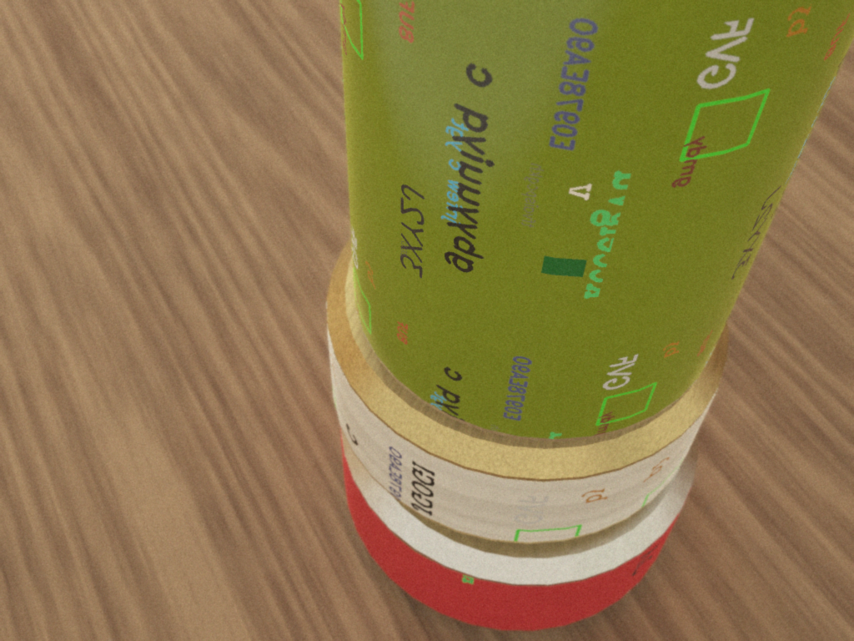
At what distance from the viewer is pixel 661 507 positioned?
20.3 centimetres

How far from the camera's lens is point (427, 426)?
0.568 ft

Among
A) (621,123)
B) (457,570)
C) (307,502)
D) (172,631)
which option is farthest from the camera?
(307,502)

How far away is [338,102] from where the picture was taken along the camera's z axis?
34.2 cm

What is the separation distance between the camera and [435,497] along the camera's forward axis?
0.18 metres

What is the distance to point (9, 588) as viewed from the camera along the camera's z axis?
22.2cm

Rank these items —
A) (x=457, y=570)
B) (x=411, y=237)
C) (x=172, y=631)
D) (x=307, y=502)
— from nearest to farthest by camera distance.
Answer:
(x=411, y=237) < (x=457, y=570) < (x=172, y=631) < (x=307, y=502)

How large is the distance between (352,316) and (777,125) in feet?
0.31

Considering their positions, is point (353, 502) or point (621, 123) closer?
point (621, 123)

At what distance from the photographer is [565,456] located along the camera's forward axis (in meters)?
0.17

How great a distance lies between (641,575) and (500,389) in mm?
89

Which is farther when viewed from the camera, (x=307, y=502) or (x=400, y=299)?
(x=307, y=502)

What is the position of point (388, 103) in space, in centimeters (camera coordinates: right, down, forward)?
(-0.5, -2.9, 12.6)

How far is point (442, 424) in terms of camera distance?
0.17 m

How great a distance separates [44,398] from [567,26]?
204 mm

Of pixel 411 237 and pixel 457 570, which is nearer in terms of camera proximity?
pixel 411 237

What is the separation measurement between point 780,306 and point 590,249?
0.18m

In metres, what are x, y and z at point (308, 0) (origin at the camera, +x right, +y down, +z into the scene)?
(-0.049, -0.133, 0.383)

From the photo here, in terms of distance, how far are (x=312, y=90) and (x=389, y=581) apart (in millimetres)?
195

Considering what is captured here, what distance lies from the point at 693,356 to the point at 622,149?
59 mm

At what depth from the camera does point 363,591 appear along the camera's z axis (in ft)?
0.74

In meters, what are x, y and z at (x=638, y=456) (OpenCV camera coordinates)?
(0.040, 0.025, 0.173)

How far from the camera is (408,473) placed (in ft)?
0.60
